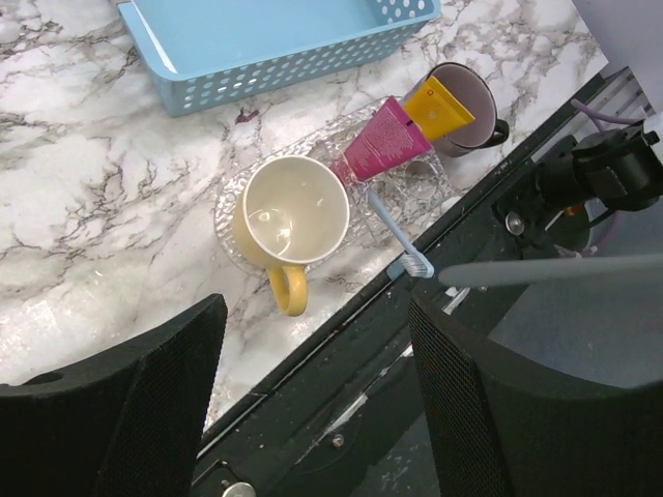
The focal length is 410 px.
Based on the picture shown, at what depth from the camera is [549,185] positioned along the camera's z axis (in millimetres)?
516

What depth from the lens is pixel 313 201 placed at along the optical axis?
0.342 m

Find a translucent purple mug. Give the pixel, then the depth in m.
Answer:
(466, 94), 0.422 m

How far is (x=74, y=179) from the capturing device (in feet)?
1.092

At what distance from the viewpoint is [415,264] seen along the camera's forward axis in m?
0.282

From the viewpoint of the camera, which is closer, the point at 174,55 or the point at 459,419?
the point at 459,419

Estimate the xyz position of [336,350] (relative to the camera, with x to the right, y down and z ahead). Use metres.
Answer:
(0.001, 0.096, 0.402)

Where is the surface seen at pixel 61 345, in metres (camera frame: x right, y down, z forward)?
(-0.213, 0.072, 0.313)

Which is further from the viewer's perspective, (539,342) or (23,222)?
(539,342)

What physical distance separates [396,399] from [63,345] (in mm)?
303

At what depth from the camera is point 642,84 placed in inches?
25.98

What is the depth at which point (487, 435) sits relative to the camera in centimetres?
7.3

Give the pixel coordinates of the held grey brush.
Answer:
(549, 270)

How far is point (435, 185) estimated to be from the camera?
372 mm

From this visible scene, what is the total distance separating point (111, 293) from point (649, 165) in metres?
0.519

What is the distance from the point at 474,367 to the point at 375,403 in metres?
0.348

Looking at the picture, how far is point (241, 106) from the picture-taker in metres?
0.399

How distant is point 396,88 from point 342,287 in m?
0.246

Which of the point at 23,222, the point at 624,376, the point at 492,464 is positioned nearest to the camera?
the point at 492,464
